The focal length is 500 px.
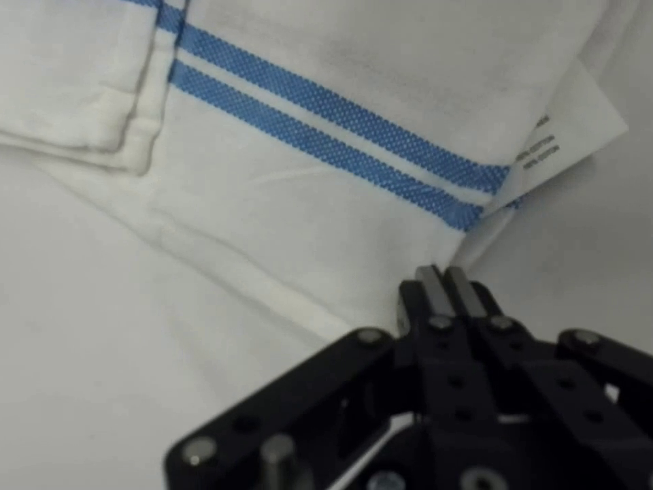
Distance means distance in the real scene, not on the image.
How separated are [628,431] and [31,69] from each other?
249 mm

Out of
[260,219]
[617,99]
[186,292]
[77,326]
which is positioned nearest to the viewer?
[617,99]

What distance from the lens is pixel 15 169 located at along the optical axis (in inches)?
9.71

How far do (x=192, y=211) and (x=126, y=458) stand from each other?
0.146 m

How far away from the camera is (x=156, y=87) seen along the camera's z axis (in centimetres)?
20.6

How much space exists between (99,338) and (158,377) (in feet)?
0.120

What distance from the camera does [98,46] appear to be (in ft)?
0.682

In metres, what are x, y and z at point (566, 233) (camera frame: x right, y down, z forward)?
(0.085, -0.004, 0.173)

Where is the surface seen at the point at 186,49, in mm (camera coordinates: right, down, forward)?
(-55, -77, 199)

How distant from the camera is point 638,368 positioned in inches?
4.25

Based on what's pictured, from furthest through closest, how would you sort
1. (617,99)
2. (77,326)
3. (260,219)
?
(77,326) > (260,219) > (617,99)

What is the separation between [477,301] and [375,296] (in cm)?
5.6

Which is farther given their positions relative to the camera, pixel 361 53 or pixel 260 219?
pixel 260 219

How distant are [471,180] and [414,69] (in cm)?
4.4

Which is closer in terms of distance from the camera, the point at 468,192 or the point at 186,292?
the point at 468,192

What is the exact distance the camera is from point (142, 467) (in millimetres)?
265

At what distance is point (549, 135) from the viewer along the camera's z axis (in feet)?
0.554

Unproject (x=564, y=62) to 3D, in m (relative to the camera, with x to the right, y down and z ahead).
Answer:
(0.078, -0.060, 0.160)

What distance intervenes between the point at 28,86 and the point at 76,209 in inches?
2.22

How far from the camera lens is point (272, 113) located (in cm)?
19.3

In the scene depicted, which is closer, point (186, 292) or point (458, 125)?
point (458, 125)

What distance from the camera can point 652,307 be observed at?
17.0 centimetres

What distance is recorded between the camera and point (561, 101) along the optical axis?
16.6 cm
